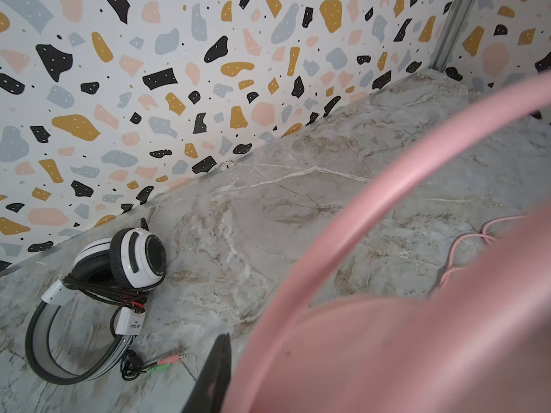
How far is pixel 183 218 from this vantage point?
1.526 ft

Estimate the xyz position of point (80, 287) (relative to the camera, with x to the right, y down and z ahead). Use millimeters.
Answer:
(-296, 115, 320)

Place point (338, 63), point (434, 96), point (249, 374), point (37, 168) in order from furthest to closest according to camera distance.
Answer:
point (434, 96)
point (338, 63)
point (37, 168)
point (249, 374)

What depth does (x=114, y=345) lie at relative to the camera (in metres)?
0.294

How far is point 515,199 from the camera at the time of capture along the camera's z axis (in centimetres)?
42.0

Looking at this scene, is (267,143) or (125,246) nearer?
(125,246)

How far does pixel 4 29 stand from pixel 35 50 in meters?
0.029

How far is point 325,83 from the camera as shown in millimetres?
563

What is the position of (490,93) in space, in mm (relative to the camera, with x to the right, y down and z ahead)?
(510, -252, 620)

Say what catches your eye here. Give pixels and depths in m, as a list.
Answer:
- white headset [139,257]: 0.328 m

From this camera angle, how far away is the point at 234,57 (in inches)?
16.91

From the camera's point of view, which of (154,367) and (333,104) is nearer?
(154,367)

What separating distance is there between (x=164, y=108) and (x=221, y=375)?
1.499 feet

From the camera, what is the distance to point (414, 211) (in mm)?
423

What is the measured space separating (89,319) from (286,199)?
0.408 m

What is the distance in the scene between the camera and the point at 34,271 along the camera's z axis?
1.402 ft

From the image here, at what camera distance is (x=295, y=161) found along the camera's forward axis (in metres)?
0.520
